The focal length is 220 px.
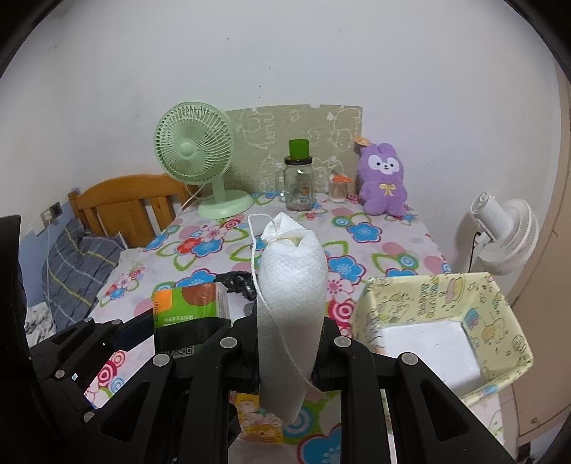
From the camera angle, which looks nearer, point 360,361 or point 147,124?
point 360,361

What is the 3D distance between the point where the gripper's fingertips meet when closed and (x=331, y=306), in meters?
0.211

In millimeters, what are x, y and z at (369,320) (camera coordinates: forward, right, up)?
(189, 82, -72)

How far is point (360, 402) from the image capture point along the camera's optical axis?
49mm

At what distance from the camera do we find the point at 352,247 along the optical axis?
17.24 inches

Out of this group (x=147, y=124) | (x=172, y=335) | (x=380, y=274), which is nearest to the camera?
(x=172, y=335)

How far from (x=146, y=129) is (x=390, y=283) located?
888 mm

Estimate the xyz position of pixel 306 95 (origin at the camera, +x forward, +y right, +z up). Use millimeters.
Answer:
(526, 66, 431)

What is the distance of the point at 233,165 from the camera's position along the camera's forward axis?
685 millimetres

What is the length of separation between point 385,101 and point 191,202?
0.716m

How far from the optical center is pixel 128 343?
0.356 feet

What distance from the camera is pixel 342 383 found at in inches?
2.72

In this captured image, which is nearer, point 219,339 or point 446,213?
point 219,339

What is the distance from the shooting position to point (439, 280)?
0.712 ft

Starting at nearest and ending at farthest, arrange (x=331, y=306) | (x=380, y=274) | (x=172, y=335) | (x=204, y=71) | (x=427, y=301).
(x=172, y=335)
(x=427, y=301)
(x=331, y=306)
(x=380, y=274)
(x=204, y=71)

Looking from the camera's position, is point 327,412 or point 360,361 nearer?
point 360,361

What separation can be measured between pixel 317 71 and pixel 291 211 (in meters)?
0.424

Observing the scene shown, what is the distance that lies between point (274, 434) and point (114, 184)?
1044mm

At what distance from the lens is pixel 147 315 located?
0.418 feet

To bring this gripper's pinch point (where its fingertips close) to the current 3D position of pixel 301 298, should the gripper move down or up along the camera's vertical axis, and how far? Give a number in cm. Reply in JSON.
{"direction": "up", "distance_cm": 2.1}

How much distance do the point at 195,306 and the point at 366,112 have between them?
65.2cm

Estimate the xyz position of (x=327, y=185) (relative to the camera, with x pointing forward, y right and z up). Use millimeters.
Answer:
(677, 140, 189)

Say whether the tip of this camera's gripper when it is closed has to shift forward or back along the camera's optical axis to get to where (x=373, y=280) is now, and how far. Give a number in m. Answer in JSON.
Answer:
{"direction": "forward", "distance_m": 0.090}

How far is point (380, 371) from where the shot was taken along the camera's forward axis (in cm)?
6.8

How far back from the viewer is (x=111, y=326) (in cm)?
10.4

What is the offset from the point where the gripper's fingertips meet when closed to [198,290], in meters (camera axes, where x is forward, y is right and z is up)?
(0.010, -0.059, 0.006)

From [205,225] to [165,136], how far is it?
25.9 cm
